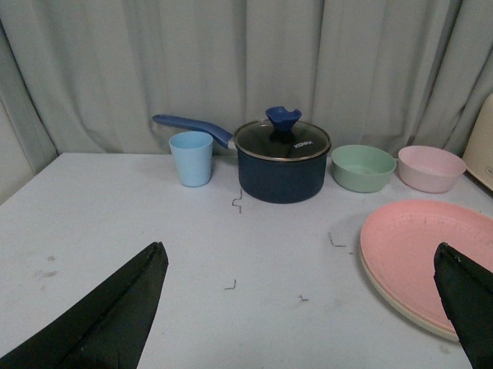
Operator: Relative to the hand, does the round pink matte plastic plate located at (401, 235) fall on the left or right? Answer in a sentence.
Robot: The round pink matte plastic plate located at (401, 235) lies to the gripper's right.
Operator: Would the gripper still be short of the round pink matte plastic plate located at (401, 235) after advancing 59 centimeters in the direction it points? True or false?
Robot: False.
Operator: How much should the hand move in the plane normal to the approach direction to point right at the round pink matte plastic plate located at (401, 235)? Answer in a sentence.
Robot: To line the gripper up with the round pink matte plastic plate located at (401, 235) in its own frame, it should move 19.5 centimeters right and 24.7 centimeters down.
